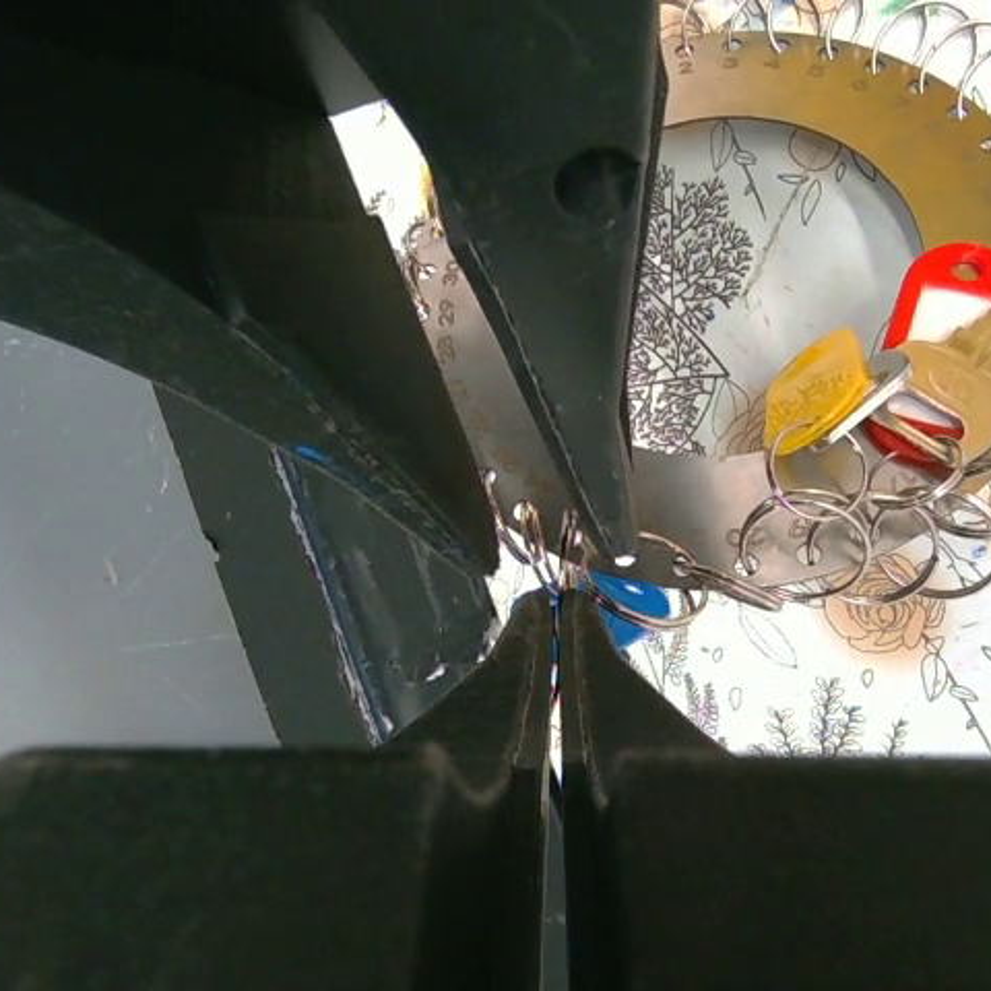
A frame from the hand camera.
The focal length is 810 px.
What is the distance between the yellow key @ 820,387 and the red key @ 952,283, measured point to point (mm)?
approx. 36 millimetres
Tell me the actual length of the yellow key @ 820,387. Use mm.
approx. 25 millimetres
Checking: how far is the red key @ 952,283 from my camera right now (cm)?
approx. 15.5 centimetres
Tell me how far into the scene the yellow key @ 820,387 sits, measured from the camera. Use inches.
approx. 5.8 inches
